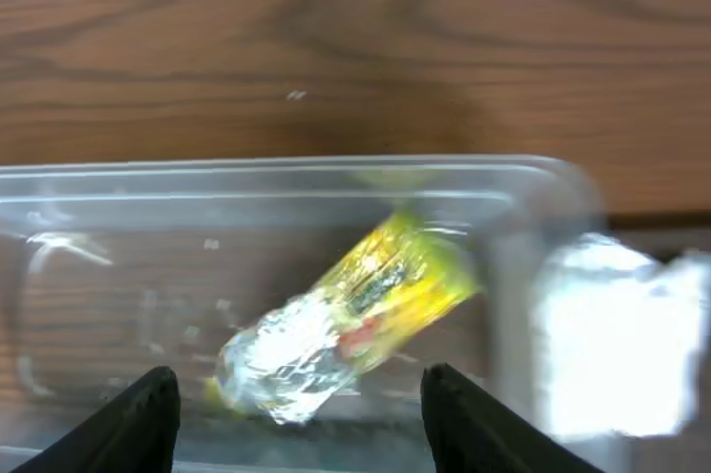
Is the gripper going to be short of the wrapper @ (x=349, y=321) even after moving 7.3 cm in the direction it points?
yes

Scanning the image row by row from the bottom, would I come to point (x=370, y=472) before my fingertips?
yes

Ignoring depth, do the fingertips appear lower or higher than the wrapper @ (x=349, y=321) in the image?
lower

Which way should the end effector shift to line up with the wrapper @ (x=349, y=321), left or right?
right

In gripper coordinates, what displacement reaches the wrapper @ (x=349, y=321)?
2.5 cm right; 5.8 cm down; 9.9 cm forward

